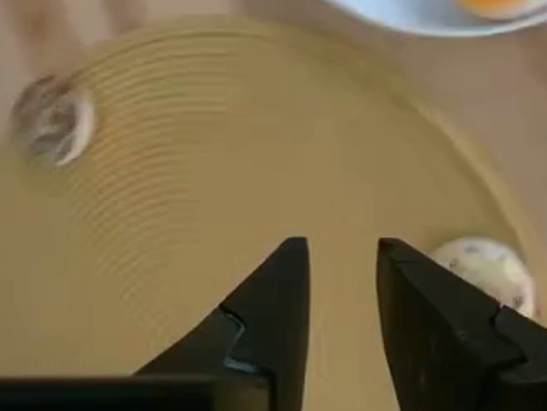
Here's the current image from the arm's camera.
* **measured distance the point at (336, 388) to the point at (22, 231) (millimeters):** 210
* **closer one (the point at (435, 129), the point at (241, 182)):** point at (435, 129)
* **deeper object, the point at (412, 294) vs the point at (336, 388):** point at (336, 388)
